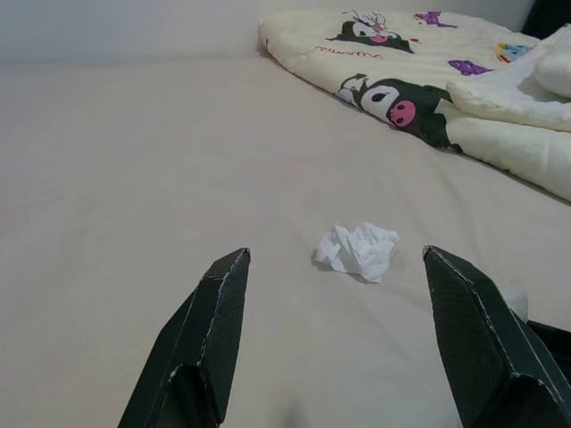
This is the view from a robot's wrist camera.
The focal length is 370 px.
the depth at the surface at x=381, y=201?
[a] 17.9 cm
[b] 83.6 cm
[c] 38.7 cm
c
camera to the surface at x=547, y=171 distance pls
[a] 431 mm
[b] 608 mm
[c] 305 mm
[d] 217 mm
a
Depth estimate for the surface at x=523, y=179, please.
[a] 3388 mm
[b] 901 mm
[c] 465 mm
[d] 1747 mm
c
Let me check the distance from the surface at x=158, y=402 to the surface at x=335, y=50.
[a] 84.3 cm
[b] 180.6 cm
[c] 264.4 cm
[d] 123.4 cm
a
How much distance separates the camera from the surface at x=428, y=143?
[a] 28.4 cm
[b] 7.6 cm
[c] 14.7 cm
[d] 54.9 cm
d
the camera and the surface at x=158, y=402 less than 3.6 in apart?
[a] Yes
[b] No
a
